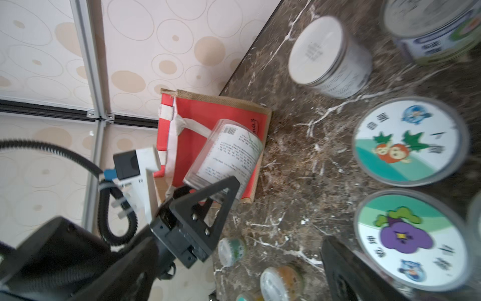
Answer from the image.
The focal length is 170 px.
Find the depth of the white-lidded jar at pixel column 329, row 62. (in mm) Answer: 218 millimetres.
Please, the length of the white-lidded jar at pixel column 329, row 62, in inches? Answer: 4.9 inches.
